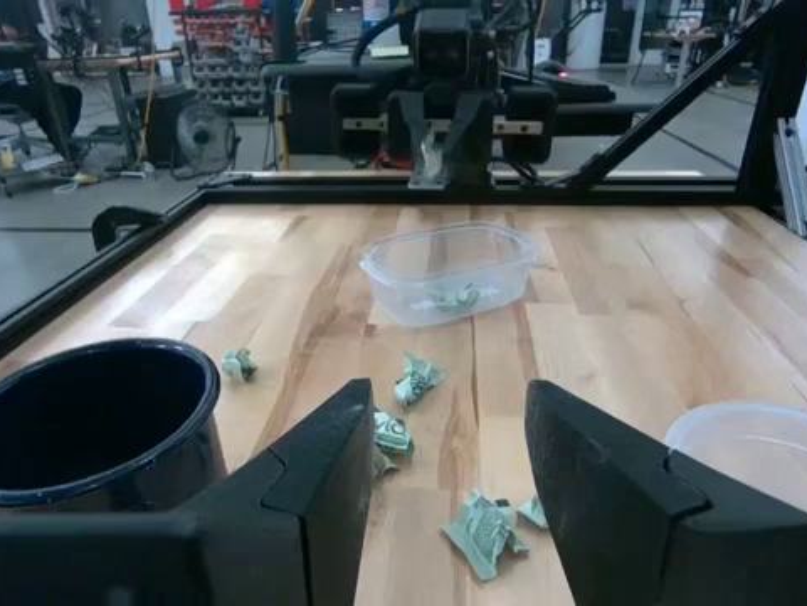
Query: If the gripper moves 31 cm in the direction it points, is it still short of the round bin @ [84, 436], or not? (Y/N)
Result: N
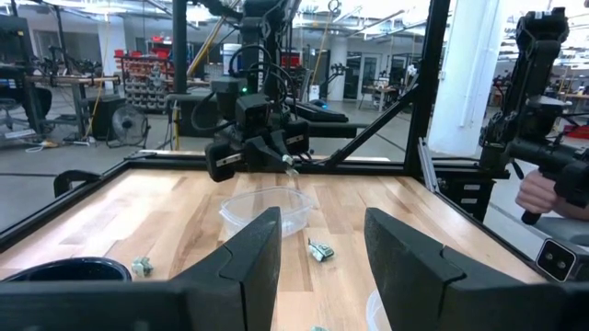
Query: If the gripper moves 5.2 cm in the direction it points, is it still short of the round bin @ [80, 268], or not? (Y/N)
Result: Y
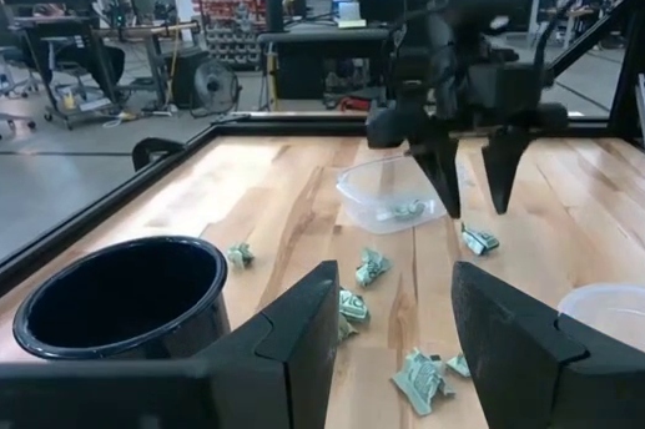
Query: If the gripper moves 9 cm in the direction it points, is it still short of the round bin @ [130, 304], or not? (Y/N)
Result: Y
